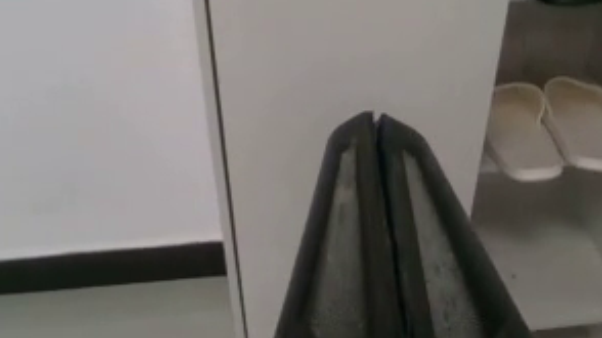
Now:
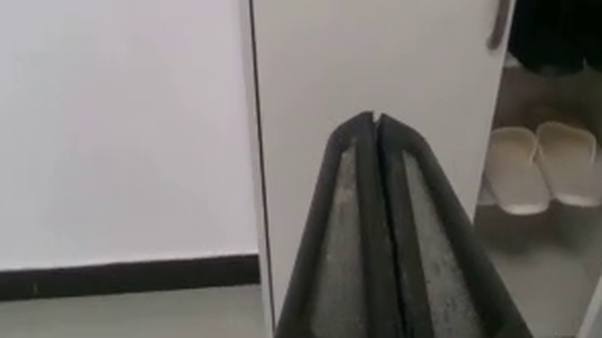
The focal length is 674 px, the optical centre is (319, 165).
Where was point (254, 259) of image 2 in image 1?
[219, 246]
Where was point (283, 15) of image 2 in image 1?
out of view
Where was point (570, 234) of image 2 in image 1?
[581, 207]
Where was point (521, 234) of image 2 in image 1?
[526, 208]
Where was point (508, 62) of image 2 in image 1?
out of view
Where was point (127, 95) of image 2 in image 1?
[72, 55]
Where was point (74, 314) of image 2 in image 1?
[24, 312]
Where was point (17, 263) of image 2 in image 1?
out of view
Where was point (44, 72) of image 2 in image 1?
out of view
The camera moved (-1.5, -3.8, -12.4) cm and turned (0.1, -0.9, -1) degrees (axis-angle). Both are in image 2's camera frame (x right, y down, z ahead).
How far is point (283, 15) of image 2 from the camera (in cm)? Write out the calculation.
Same point in image 1: out of view, so can't triangulate
Depth ≈ 57.4 cm
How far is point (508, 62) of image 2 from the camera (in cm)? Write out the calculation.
Same point in image 1: out of view, so can't triangulate
Depth ≈ 73.1 cm
